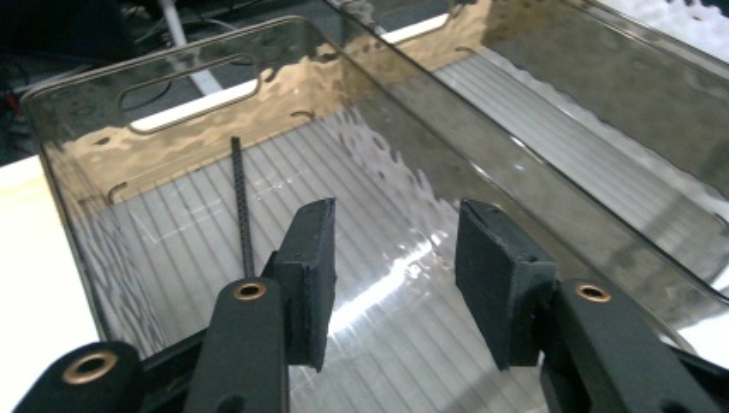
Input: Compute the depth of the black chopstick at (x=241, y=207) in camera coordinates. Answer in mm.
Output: That's 236 millimetres.
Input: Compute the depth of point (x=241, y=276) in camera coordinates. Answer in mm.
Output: That's 210 millimetres.
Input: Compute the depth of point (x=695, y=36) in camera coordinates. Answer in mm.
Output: That's 347 millimetres.
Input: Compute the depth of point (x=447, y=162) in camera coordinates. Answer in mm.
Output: That's 184 millimetres.
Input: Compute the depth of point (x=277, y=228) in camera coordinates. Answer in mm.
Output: That's 229 millimetres.
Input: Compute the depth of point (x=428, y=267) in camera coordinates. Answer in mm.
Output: That's 219 millimetres.
